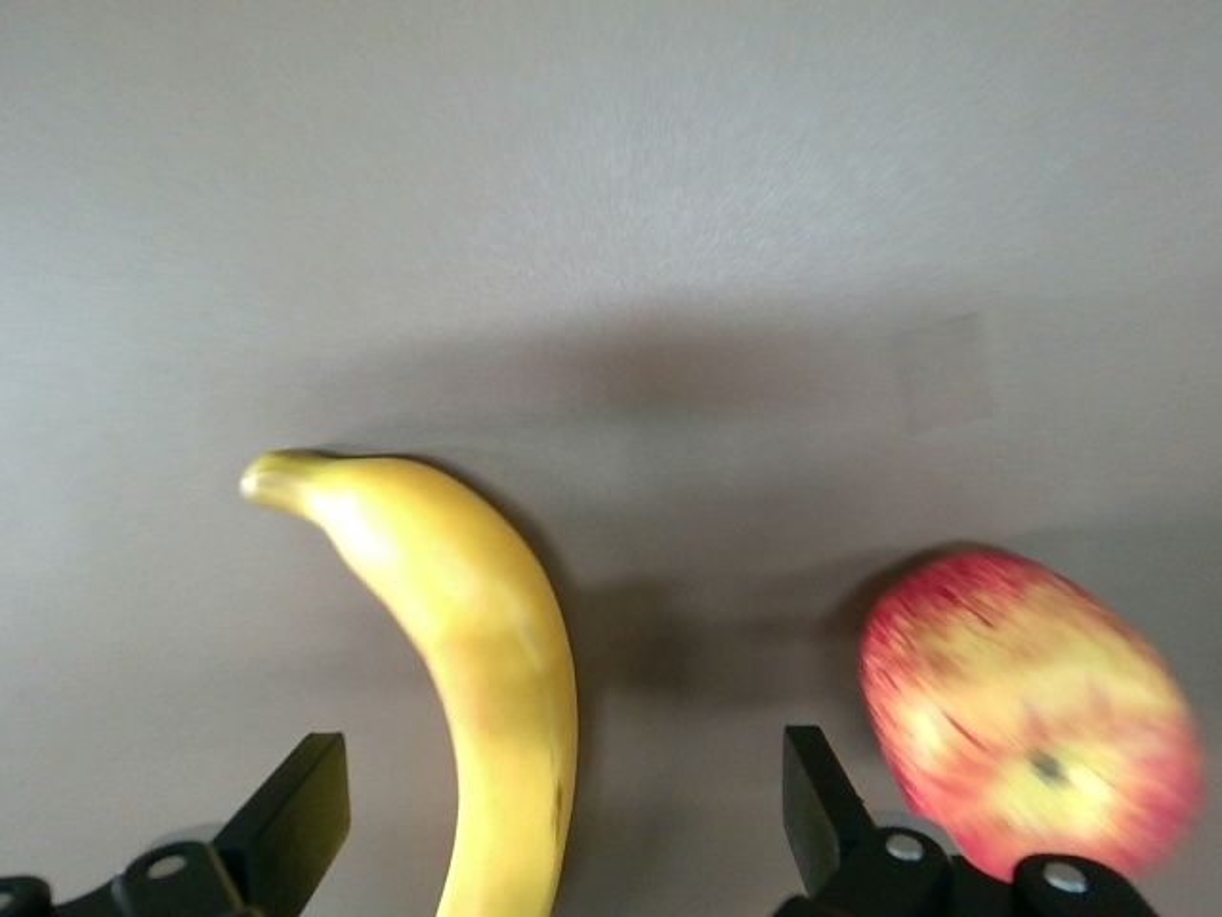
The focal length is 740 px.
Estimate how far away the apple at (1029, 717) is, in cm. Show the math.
True size ~ 6.1 cm
Endpoints: (936, 822), (1118, 619)
Apparent size = sqrt((1118 - 936)**2 + (822 - 619)**2) = 273 px
Depth = focal length * true size / apparent size = 740 * 6.1 / 273 = 16.5 cm
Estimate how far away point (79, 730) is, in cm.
25.1
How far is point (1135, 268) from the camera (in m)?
0.187
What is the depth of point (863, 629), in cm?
21.7
